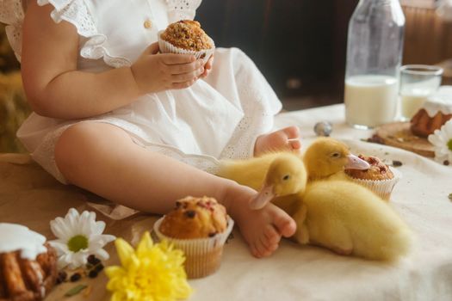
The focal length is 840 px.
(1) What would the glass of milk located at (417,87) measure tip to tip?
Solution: 3.6 in
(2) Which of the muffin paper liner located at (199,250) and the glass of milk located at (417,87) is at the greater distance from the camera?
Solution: the glass of milk
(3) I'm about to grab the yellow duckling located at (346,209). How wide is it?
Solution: 3.1 in
